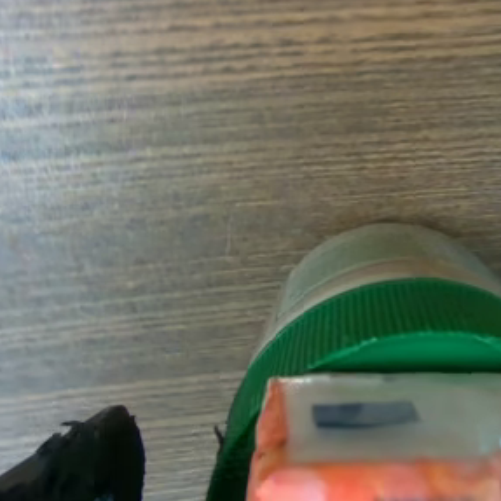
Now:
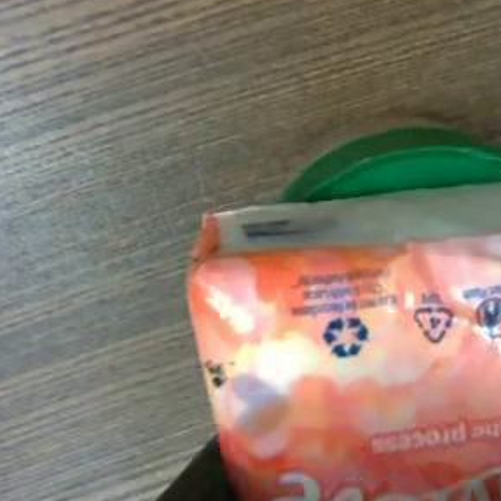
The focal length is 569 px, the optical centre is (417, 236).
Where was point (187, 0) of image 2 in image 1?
[262, 56]
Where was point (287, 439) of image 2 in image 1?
moved
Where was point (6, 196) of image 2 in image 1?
[19, 210]
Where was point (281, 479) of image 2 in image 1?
moved
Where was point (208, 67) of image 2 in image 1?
[268, 126]
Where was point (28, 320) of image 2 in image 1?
[6, 343]
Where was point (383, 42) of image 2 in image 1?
[451, 141]
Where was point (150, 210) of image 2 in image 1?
[169, 257]
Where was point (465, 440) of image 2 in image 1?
moved
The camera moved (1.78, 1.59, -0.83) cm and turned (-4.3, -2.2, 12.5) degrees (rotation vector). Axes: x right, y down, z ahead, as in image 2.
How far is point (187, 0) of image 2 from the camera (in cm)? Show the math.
Same point in image 1: (262, 56)
Lens distortion: small
With the camera's turn undone = (262, 56) rotated by (4.3, 2.2, -12.5) degrees = (241, 47)
Shift in x = 241 - 187 = 54 px
Pixels from centre = 241 - 417 = -176 px
Depth = (focal length * move right - pixels from centre * move ahead) / shift = (569 * 1.78 - (-176) * (-0.83)) / 54 = (1012.82 - 146.08) / 54 = 866.74 / 54 = 16.1 cm
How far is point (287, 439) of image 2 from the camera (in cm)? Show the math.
Same point in image 1: it moved, so can't triangulate
Depth by eye ≈ 6.9 cm
